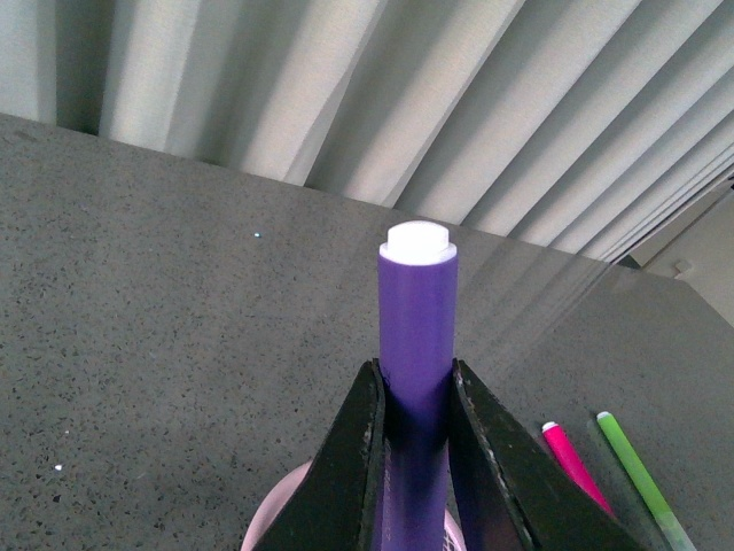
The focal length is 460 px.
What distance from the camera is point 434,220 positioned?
2.109ft

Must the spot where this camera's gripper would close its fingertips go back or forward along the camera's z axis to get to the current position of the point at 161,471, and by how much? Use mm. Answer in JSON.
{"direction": "forward", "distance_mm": 136}

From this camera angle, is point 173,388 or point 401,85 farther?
point 401,85

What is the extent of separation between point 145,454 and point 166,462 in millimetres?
12

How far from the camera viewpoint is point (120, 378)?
0.862 feet

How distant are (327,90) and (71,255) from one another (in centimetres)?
26.7

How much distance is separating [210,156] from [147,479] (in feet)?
1.185

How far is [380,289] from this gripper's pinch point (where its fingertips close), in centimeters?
2.6

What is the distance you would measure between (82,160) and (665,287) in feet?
3.530

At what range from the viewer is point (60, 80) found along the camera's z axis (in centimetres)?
38.3

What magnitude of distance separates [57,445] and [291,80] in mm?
360

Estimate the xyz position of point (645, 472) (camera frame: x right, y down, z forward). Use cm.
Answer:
(25.5, 17.4, 41.6)

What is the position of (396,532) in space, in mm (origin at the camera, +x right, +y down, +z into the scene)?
(7, 57, 103)

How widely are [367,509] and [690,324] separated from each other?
1.005 m

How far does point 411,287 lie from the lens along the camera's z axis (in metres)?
0.082

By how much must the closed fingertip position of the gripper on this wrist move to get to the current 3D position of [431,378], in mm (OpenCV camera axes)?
(4, -3, -13)

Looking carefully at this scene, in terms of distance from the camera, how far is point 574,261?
0.800 m

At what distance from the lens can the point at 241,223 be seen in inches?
16.68

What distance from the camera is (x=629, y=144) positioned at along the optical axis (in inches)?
25.68

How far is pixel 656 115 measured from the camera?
2.047 feet

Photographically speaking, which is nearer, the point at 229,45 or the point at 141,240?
the point at 141,240

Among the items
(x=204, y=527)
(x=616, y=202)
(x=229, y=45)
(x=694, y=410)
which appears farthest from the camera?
(x=616, y=202)

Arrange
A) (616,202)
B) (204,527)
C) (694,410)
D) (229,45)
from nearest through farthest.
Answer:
(204,527) < (229,45) < (694,410) < (616,202)

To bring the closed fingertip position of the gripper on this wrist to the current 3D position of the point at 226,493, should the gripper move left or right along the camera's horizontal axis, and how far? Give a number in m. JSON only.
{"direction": "left", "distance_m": 0.084}

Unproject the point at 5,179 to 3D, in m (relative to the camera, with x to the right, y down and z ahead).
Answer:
(-0.260, -0.074, 0.326)

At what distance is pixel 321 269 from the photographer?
434mm

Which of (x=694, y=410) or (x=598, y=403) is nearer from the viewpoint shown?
(x=598, y=403)
